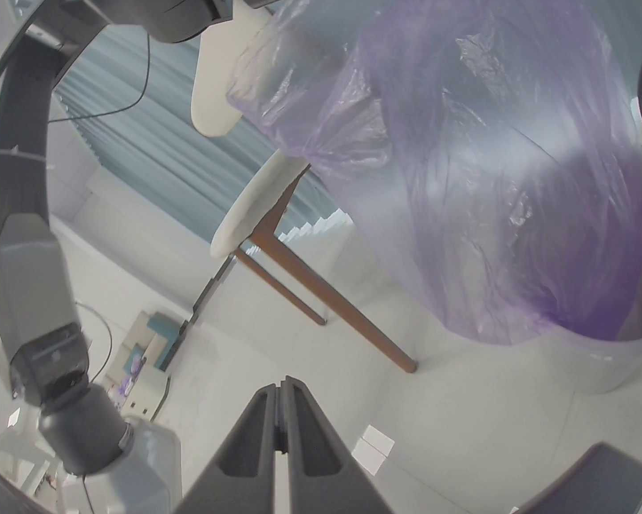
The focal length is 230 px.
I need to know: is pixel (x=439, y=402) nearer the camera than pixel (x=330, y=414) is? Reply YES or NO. YES
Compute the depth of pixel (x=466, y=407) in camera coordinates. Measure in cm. 30.5
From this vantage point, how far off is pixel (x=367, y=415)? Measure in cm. 42.2
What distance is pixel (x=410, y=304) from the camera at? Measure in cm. 54.3
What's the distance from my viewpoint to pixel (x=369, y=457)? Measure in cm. 34.8
